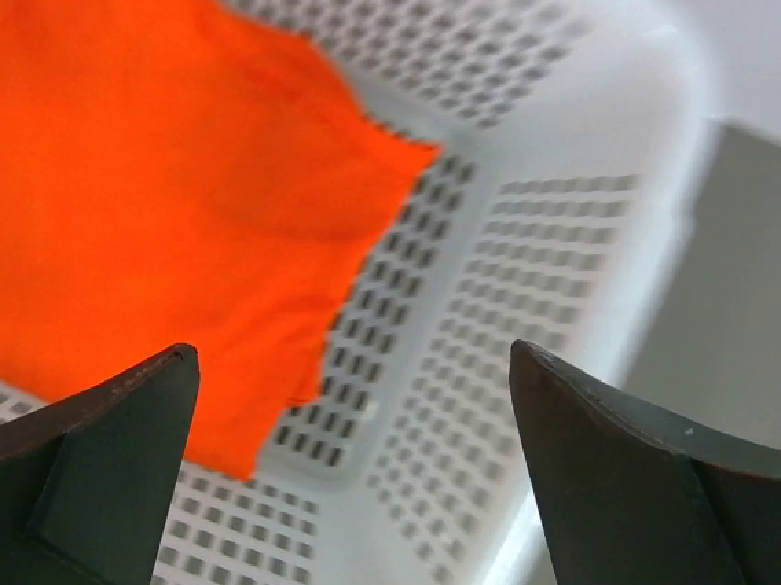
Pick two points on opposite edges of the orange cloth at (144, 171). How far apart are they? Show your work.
Actual size ≈ 19.0 cm
Edge pixels: (34, 393), (225, 11)
Apparent size = √((225 − 34)² + (393 − 11)²) = 427 px
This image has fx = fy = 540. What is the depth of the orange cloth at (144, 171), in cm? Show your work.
Distance = focal length × actual size / apparent size = 540 × 19.0 / 427 = 24.0 cm
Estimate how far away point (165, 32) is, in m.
0.239
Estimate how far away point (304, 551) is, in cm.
22.7
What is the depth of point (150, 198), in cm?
24.3
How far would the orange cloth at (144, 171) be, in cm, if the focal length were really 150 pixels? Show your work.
Distance = focal length × actual size / apparent size = 150 × 19.0 / 427 = 6.7 cm
